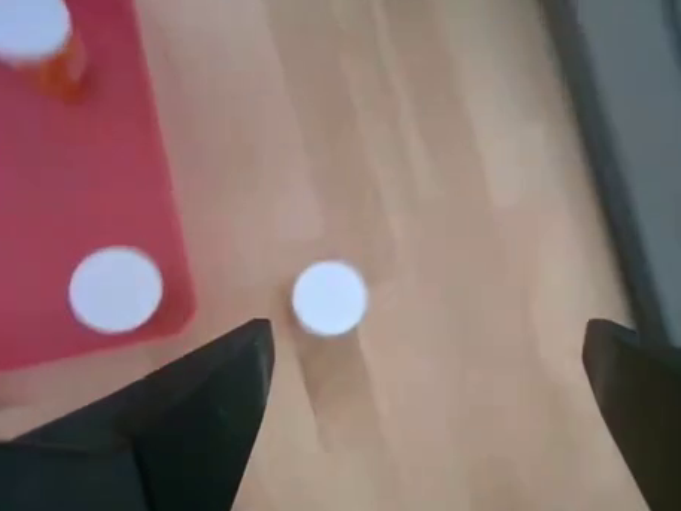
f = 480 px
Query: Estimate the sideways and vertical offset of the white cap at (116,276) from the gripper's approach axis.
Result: left: 14.9 cm; down: 4.0 cm
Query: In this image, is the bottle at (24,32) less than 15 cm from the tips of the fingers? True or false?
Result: false
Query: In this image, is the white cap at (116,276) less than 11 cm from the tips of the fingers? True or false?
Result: false
